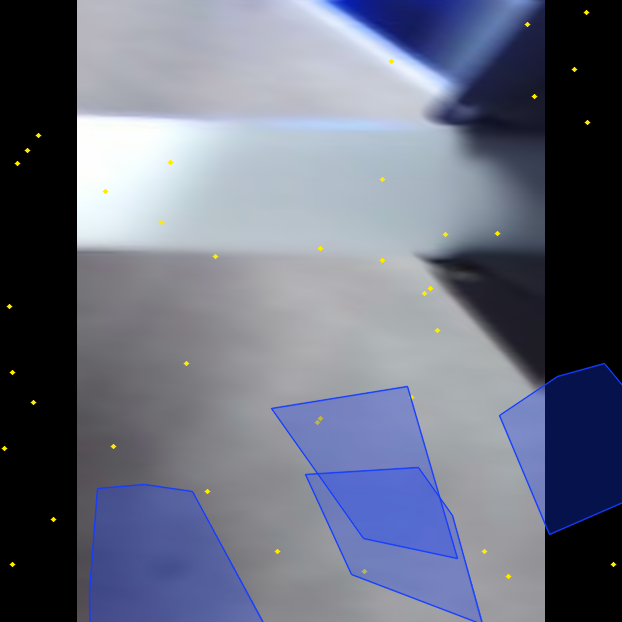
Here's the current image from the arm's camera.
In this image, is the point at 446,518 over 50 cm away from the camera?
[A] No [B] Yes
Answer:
A
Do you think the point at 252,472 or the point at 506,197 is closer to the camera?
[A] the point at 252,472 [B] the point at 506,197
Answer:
B
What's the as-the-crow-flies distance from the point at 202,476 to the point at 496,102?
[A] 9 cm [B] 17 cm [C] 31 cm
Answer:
B
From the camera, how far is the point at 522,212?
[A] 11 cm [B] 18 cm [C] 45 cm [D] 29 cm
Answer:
A
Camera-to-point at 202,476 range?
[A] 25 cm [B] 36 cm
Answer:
A
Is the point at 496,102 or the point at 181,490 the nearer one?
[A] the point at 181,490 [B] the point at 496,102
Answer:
B
